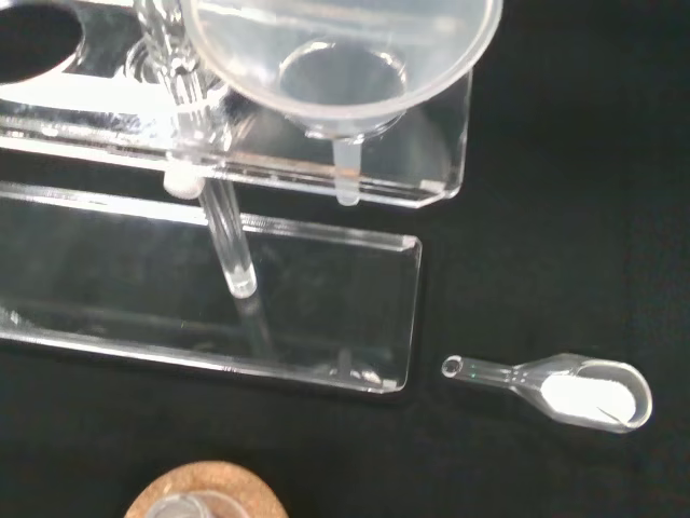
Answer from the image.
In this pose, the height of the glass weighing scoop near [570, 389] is 18 mm.
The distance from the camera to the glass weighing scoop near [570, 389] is 346 mm.
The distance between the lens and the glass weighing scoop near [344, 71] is 224 mm.
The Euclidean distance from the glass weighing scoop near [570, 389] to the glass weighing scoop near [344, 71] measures 214 mm.
